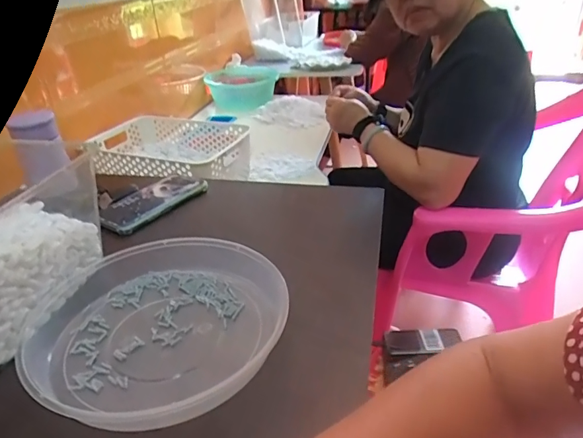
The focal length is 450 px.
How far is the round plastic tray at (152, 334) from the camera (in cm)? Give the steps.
Edges: (24, 341), (277, 341)
Actual size ≈ 24.4 cm
Apparent size = 277 − 24 = 253 px
Distance from the camera = focal length × actual size ÷ apparent size = 450 × 24.4 ÷ 253 = 43.4 cm
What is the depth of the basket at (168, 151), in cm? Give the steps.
Edges: (86, 141), (250, 148)
Actual size ≈ 34.5 cm
Apparent size = √((250 − 86)² + (148 − 141)²) = 164 px
Distance from the camera = focal length × actual size ÷ apparent size = 450 × 34.5 ÷ 164 = 94.7 cm
